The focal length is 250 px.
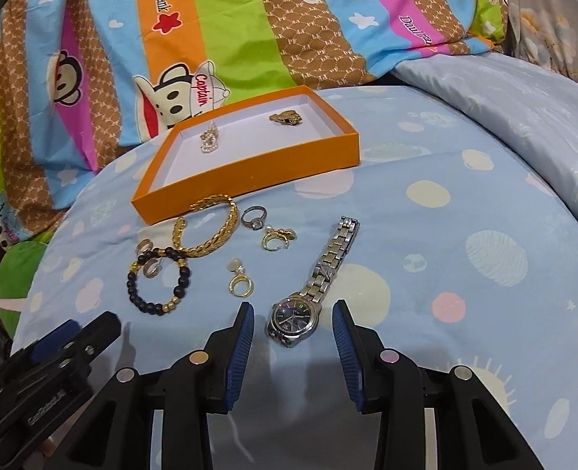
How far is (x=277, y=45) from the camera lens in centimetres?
40.9

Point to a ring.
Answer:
(254,217)

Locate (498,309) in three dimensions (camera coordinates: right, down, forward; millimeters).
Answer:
(117, 40, 101)

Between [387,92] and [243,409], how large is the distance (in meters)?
0.437

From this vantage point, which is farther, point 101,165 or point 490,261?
point 101,165

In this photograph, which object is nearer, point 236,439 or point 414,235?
point 236,439

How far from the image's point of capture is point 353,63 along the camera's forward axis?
1.227ft

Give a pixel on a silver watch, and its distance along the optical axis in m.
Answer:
[327, 267], 0.141 m

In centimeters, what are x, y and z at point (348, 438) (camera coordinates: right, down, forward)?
(2.6, 8.9, 8.3)

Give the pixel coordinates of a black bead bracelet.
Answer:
(181,275)

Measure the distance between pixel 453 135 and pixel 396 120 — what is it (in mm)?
72

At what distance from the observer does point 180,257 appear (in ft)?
0.586

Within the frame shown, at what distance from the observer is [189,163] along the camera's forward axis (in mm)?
289

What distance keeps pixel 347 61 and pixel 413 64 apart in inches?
4.86

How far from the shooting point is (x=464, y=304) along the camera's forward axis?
0.110m

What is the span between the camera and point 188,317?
0.145 m

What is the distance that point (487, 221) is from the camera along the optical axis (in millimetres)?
141

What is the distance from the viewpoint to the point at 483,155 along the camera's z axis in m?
0.192

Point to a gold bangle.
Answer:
(233, 217)

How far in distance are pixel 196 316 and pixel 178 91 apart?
48.0cm

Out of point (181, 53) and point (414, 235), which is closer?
point (414, 235)

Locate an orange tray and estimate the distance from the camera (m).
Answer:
(250, 167), 0.201 m
